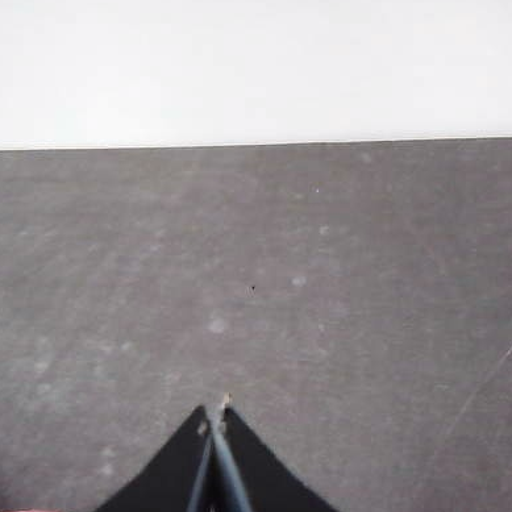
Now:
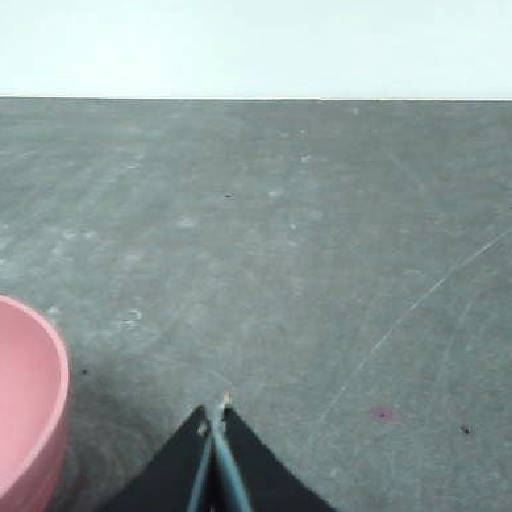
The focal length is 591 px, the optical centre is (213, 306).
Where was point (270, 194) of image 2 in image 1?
[294, 282]
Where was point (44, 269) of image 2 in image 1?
[89, 395]
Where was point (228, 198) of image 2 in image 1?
[254, 289]
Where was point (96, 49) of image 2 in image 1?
[101, 101]
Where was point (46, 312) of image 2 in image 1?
[101, 455]
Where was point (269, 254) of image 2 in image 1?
[302, 367]
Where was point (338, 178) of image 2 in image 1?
[359, 257]
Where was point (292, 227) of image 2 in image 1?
[321, 328]
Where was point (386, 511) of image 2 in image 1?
out of view
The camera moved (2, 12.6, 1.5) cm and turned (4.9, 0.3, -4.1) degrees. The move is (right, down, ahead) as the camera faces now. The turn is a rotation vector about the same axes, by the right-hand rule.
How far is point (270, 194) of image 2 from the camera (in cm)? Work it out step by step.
Same point in image 1: (294, 282)
Lens distortion: small
Without the rotation = (294, 282) rotated by (-4.9, -0.3, 4.1) degrees = (291, 338)
Shift in y = 338 − 194 = 144 px
Pixels from centre = 338 − 306 = 32 px
Depth = (focal length × move down − pixels from centre × move ahead) / shift = (591 × 12.6 − 32 × 1.5) / 144 = (7446.6 − 48) / 144 = 7398.6 / 144 = 51.4 cm
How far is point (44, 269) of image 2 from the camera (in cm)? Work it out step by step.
Same point in image 1: (89, 395)
Lens distortion: small
Without the rotation = (89, 395) rotated by (-4.9, -0.3, 4.1) degrees = (76, 438)
Shift in y = 438 − 269 = 169 px
Pixels from centre = 438 − 306 = 132 px
Depth = (focal length × move down − pixels from centre × move ahead) / shift = (591 × 12.6 − 132 × 1.5) / 169 = (7446.6 − 198) / 169 = 7248.6 / 169 = 42.9 cm
